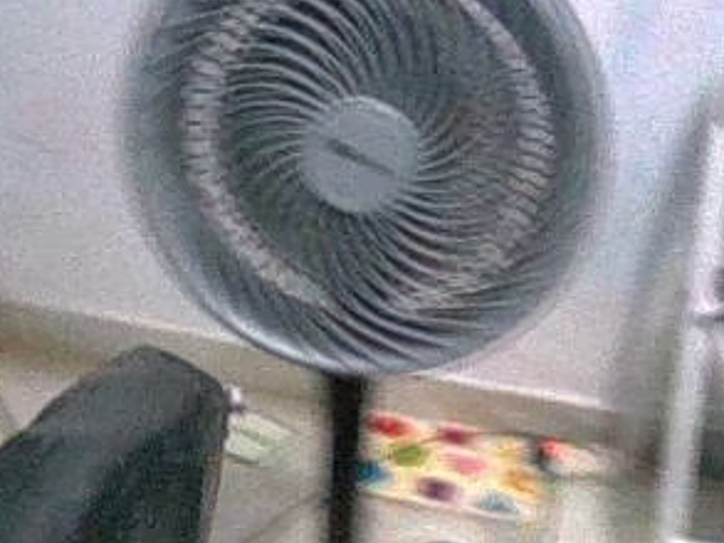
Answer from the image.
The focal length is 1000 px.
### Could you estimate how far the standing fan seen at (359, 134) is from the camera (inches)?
Roughly 22.1 inches.

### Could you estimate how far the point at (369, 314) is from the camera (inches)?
Roughly 22.8 inches.

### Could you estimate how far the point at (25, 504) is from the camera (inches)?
Roughly 2.7 inches.

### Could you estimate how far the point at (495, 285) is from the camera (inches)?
Roughly 22.7 inches.

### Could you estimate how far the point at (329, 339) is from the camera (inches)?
Roughly 22.8 inches.

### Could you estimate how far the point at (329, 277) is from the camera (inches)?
Roughly 22.8 inches.

